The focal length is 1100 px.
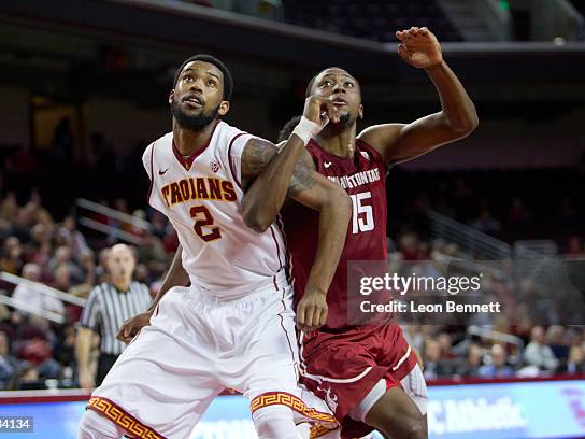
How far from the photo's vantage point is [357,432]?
16.0 feet

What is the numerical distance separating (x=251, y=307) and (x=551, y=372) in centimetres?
799

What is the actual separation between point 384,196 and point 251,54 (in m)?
12.7

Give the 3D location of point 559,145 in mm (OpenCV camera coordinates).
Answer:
(5655, -1559, 23335)

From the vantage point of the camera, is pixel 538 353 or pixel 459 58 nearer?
pixel 538 353

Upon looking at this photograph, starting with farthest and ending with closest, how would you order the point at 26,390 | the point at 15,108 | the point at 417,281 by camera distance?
the point at 15,108 → the point at 26,390 → the point at 417,281

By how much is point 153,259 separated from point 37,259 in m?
1.33

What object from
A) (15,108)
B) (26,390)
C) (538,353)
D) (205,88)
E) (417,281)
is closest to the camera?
(205,88)

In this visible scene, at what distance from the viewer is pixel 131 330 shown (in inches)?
192

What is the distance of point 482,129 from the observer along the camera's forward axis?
23532mm

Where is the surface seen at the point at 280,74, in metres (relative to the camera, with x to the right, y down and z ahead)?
(-0.23, -2.70, 20.53)

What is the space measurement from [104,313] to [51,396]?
1.38 m

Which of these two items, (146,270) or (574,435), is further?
(146,270)

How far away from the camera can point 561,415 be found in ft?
29.8

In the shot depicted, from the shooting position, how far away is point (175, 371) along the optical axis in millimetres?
4369

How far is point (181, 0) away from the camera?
1668 cm

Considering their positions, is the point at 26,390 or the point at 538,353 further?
the point at 538,353

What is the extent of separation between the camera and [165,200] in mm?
4584

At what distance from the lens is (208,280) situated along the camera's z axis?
451cm

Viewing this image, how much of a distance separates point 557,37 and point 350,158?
1583cm

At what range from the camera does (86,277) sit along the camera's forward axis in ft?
39.9

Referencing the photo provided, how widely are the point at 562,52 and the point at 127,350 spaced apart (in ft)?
53.3

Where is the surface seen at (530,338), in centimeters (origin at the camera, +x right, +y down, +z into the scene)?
(279, 139, 1292)
